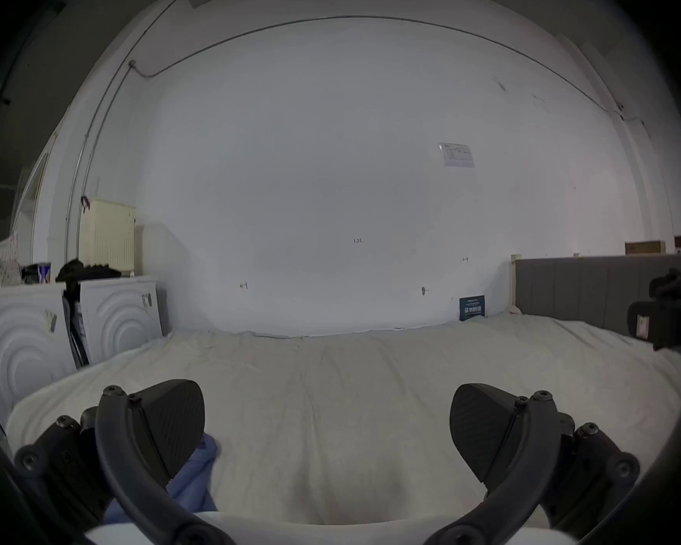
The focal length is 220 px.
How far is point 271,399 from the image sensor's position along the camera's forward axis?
18.52 inches

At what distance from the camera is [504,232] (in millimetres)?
1127

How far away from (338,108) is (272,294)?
120.9 centimetres

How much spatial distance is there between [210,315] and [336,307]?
2.549 feet

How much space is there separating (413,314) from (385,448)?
0.902 metres

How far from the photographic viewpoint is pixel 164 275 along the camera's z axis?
1185 millimetres

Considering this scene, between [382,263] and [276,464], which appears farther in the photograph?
[382,263]

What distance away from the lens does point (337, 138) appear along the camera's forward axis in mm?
1137

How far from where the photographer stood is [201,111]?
114.3 cm

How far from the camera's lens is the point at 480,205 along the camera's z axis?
1129 mm

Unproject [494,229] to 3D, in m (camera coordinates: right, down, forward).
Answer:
(0.947, -0.264, 1.129)

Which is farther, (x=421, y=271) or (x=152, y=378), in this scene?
(x=421, y=271)

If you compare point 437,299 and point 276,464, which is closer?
point 276,464

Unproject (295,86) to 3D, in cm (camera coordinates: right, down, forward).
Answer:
(-28.9, -127.6, 112.8)

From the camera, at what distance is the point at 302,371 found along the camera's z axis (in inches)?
25.17

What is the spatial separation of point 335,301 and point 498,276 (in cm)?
100.4

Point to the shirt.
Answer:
[195,479]

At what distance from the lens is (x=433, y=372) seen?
22.17 inches
